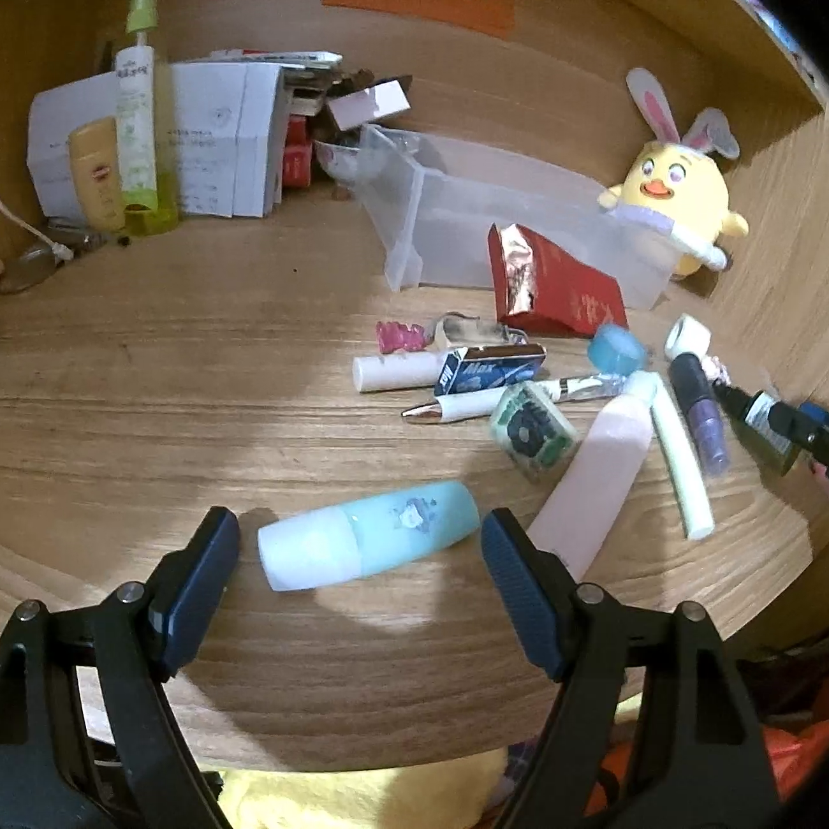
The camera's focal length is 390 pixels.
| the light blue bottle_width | 23 mm |
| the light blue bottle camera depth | 109 mm |
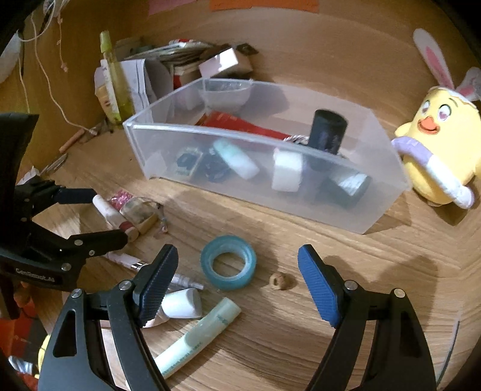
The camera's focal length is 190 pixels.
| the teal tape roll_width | 38 mm |
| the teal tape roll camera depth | 136 mm |
